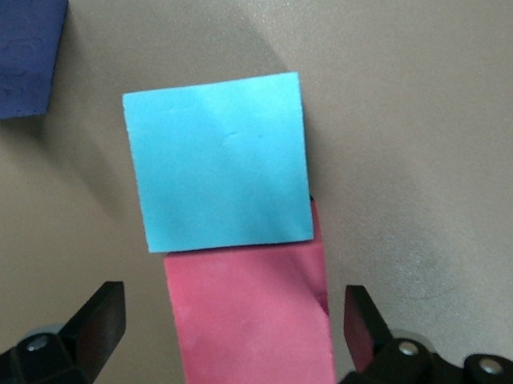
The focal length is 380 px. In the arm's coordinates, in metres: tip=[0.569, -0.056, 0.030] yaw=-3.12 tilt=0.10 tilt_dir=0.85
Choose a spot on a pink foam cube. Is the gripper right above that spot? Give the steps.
Pink foam cube: pixel (248, 318)
Spot straight below the gripper: (235, 303)
Error right in the picture ≈ 0.008 m
Error up in the picture ≈ 0.006 m (measured in the arm's xy plane; from this camera angle, the point appears below the landing spot)
Picture right, in the arm's axes = (cos(yaw), sin(yaw)) = (cos(-3.12), sin(-3.12)) = (-1.000, -0.022)
Picture up, in the arm's axes = (-sin(yaw), cos(yaw)) = (0.022, -1.000)
Move = error right × picture right + error up × picture up = 0.008 × (-1.000, -0.022) + 0.006 × (0.022, -1.000) = (-0.008, -0.006) m
Goal = tip + move = (0.569, -0.056) + (-0.008, -0.006) = (0.561, -0.062) m
Length of the move = √((-0.008)² + (-0.006)²) = 0.010 m
Lined up (within 0.02 m)? 0.010 < 0.02, so yes
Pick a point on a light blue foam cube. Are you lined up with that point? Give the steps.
Light blue foam cube: pixel (217, 164)
Spot straight below the gripper: (235, 303)
Error right in the picture ≈ -0.001 m
Error up in the picture ≈ 0.066 m
Picture right, in the arm's axes = (cos(yaw), sin(yaw)) = (cos(-3.12), sin(-3.12)) = (-1.000, -0.022)
Picture up, in the arm's axes = (-sin(yaw), cos(yaw)) = (0.022, -1.000)
Move = error right × picture right + error up × picture up = -0.001 × (-1.000, -0.022) + 0.066 × (0.022, -1.000) = (0.002, -0.066) m
Goal = tip + move = (0.569, -0.056) + (0.002, -0.066) = (0.571, -0.122) m
Length of the move = √(0.002² + (-0.066)²) = 0.066 m
Lined up (within 0.02 m)? 0.066 ≥ 0.02, so no
